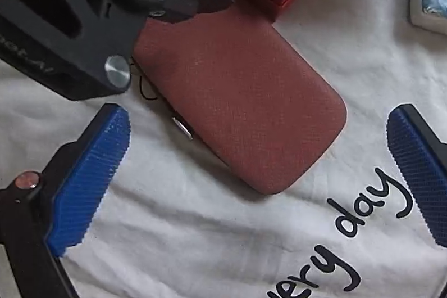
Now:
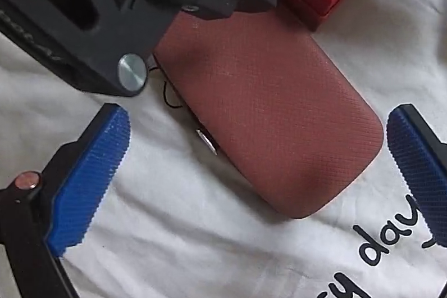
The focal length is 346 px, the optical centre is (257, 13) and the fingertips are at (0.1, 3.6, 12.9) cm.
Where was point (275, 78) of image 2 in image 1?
[240, 66]
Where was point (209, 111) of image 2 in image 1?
[182, 100]
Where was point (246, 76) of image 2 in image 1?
[214, 67]
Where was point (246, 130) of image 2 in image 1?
[218, 115]
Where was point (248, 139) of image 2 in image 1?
[221, 124]
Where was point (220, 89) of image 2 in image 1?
[191, 80]
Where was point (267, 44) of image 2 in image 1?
[231, 36]
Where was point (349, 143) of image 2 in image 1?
[316, 121]
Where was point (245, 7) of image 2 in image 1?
[206, 7]
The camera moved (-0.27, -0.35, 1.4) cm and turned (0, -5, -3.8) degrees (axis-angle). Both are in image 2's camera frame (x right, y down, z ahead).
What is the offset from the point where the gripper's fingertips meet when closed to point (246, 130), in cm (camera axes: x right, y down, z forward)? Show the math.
Same point in image 1: (218, 115)
Lens distortion: too large to triangulate
Depth by eye ≈ 13.4 cm
Right of the camera ≈ -0.5 cm
Down from the camera ≈ 4.7 cm
From the fingertips = (right, down, depth) - fingertips = (-0.5, 4.7, 13.4) - (0.1, 3.6, 12.9) = (-0.6, 1.1, 0.5) cm
Between the fingers? maybe
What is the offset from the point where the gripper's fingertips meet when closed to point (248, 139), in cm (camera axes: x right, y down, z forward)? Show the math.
Same point in image 1: (221, 124)
Lens distortion: too large to triangulate
Depth by eye ≈ 13.3 cm
Right of the camera ≈ -0.4 cm
Down from the camera ≈ 5.1 cm
From the fingertips = (right, down, depth) - fingertips = (-0.4, 5.1, 13.3) - (0.1, 3.6, 12.9) = (-0.5, 1.5, 0.4) cm
Between the fingers? maybe
